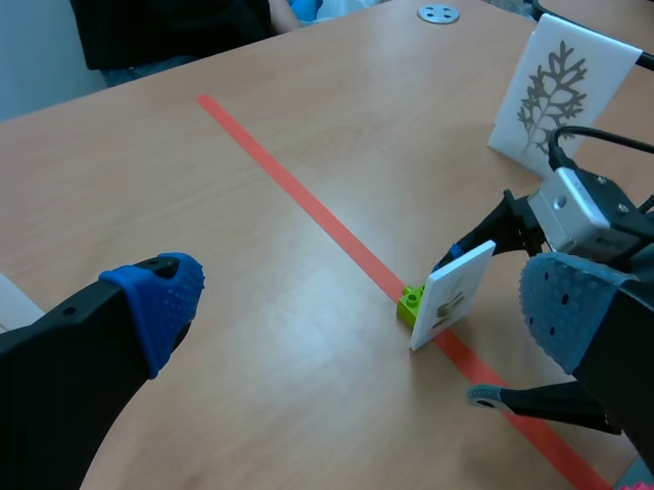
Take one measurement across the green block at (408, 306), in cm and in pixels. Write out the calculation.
Physical size: about 2.9 cm
Opposite edges: (404, 322), (413, 288)
Size in the image = sqrt((413 - 404)^2 + (322 - 288)^2) = 35 px
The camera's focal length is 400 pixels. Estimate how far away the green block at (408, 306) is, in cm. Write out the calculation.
Depth = focal length * physical size / size in the image = 400 * 2.9 / 35 = 33.1 cm
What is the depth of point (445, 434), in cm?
28.7
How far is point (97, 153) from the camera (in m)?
0.47
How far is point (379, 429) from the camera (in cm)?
28.9
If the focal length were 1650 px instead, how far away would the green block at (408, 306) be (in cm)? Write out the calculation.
Depth = focal length * physical size / size in the image = 1650 * 2.9 / 35 = 136.7 cm
